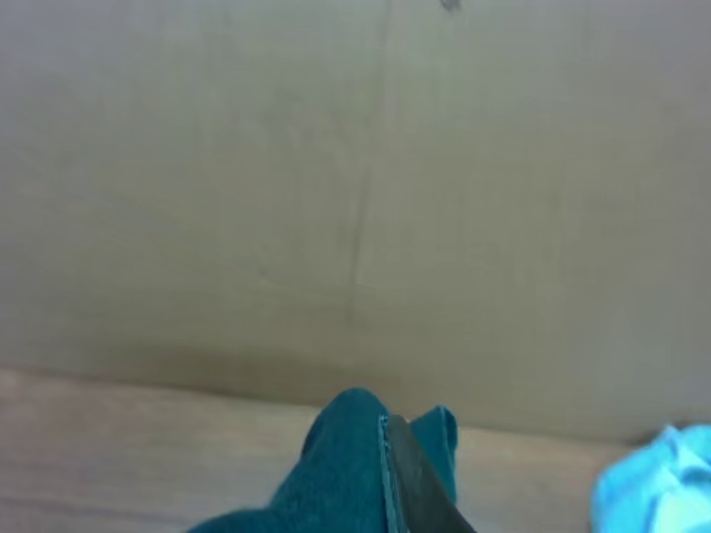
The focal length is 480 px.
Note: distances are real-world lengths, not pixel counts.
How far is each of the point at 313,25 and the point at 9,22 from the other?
0.804 feet

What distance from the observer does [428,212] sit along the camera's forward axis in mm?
473

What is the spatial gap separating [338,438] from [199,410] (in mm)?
618

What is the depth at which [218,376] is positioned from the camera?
641mm

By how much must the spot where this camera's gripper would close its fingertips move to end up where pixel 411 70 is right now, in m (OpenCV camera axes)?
(0.043, -0.198, 0.303)

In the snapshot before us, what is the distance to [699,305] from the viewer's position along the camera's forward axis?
505mm

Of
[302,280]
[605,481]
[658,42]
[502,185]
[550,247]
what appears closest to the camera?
[658,42]

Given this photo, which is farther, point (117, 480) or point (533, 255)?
point (117, 480)

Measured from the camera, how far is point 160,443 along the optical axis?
60.2 centimetres

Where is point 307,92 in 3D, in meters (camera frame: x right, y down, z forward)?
(-0.041, -0.149, 0.413)

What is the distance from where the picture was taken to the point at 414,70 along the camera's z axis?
397 mm

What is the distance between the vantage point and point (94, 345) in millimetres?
627

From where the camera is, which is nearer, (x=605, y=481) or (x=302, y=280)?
(x=302, y=280)

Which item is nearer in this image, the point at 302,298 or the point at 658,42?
the point at 658,42

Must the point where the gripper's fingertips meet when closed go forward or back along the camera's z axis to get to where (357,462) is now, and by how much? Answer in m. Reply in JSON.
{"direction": "back", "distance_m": 0.023}

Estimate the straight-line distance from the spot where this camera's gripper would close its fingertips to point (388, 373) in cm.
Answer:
52.4

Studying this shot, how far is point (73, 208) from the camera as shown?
49.9cm

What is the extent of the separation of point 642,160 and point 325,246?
312 mm

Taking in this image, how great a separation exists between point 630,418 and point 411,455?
2.187 feet

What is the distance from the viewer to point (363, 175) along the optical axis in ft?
1.499

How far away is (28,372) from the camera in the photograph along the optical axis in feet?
2.199

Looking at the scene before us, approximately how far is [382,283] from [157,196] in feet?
0.812

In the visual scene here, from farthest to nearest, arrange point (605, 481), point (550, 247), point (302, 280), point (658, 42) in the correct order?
point (605, 481), point (302, 280), point (550, 247), point (658, 42)

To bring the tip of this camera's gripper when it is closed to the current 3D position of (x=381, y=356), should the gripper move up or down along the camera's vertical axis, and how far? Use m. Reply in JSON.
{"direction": "down", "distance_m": 0.076}

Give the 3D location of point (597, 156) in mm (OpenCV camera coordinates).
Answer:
(219, -100, 425)

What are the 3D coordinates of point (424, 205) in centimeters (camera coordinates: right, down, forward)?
(6.8, -6.0, 46.9)

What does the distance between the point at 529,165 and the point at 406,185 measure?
115mm
